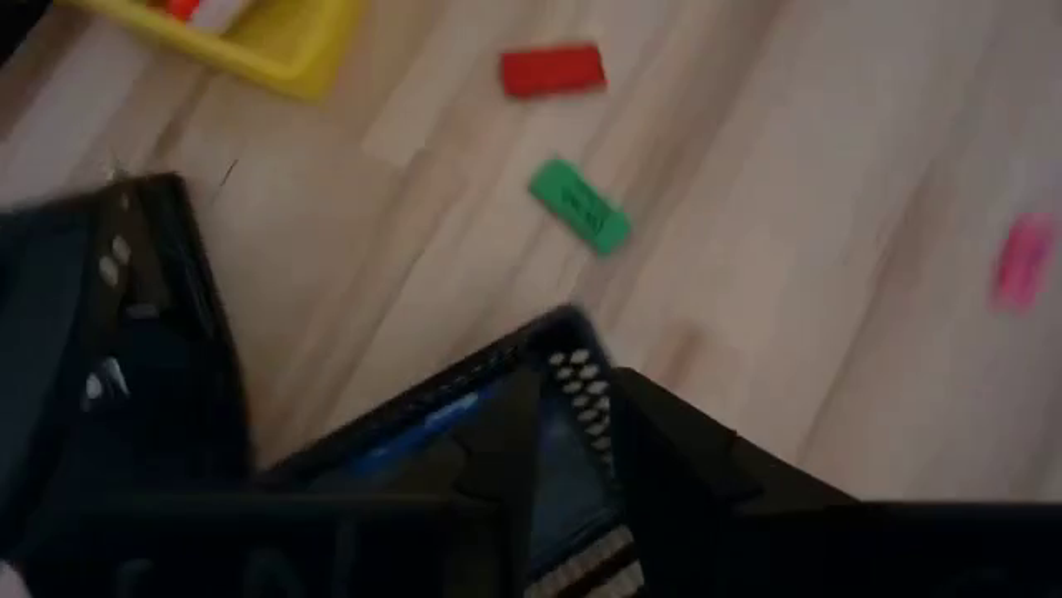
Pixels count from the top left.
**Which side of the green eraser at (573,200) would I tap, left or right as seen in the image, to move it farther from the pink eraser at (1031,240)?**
Right

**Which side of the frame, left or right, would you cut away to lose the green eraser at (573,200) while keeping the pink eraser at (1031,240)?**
Left

